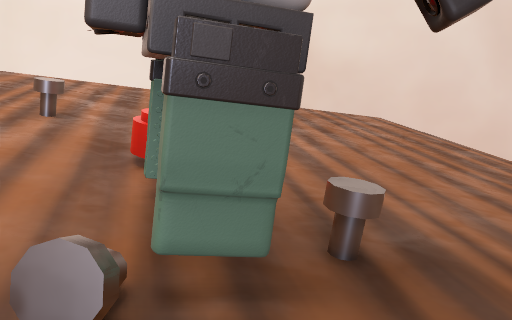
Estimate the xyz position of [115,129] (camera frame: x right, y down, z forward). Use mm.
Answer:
(-124, -27, 413)

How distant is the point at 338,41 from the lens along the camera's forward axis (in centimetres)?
101.3

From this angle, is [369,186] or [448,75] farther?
[448,75]

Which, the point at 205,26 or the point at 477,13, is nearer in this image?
the point at 205,26

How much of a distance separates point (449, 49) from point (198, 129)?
1082 mm

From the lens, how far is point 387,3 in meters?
1.02

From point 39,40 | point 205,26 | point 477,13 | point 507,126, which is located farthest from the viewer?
point 507,126

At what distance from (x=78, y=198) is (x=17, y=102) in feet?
0.97

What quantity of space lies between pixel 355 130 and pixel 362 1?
1.533 ft

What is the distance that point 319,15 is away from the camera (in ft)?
3.24

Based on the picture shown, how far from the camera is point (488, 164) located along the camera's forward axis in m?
0.53

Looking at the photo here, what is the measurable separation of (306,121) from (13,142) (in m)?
0.43

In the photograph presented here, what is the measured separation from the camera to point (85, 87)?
2.218 ft

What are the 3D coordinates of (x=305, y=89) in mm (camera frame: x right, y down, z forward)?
(108, -154, 1021)

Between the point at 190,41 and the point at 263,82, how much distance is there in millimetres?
24

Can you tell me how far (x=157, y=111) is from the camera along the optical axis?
23.9 cm

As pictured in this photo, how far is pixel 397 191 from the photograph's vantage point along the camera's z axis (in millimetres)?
345

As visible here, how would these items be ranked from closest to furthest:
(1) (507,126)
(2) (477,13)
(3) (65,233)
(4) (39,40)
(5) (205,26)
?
(5) (205,26) → (3) (65,233) → (4) (39,40) → (2) (477,13) → (1) (507,126)

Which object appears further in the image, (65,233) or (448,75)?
(448,75)

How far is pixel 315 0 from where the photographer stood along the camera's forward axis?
3.209ft

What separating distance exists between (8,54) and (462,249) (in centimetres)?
87.4

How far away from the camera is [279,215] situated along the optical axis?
9.94 inches

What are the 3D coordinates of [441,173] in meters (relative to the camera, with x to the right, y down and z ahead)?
(0.174, 0.013, 0.439)
